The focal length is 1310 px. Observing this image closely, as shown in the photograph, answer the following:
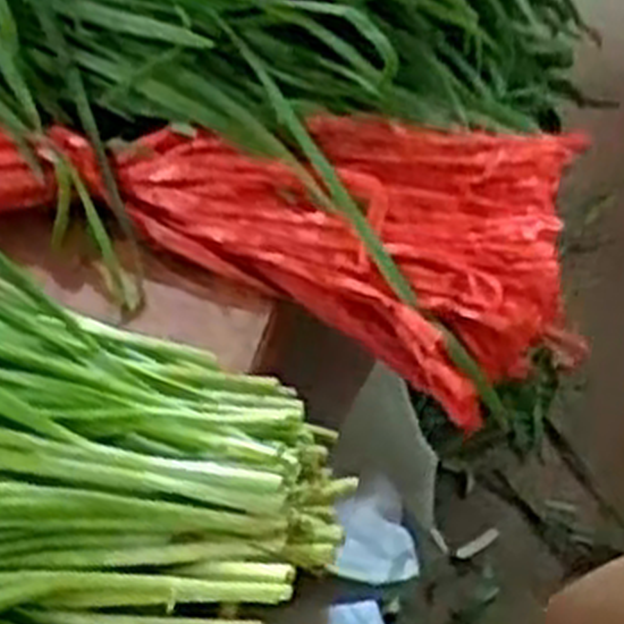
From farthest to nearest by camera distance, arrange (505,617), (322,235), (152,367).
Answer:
(505,617)
(322,235)
(152,367)

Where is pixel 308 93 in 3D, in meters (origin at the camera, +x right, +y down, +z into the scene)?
(-0.002, -0.093, 0.568)

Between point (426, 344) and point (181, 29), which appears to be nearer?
point (426, 344)

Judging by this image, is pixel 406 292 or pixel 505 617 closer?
pixel 406 292

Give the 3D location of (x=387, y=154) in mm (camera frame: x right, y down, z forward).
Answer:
(31, -65, 550)

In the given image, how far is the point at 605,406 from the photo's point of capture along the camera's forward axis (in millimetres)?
1071

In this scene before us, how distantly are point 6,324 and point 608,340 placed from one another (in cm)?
86.6

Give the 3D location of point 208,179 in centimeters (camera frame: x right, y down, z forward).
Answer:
(-4.3, -5.5, 55.1)

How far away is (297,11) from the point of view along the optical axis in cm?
57.2

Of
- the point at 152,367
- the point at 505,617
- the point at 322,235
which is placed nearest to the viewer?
the point at 152,367

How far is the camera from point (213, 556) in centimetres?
38.4

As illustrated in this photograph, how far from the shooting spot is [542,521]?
1020 mm

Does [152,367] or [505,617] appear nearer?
[152,367]

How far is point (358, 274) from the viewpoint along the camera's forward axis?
20.67 inches

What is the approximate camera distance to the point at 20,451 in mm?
387

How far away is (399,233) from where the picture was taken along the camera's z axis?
1.742 ft

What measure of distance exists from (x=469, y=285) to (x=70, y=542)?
202mm

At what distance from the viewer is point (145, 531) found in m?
0.39

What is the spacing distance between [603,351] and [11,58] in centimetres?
75.9

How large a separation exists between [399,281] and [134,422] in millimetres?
159

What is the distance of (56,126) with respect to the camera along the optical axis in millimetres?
576

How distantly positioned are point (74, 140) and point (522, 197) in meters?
0.19

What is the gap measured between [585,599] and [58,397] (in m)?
0.22
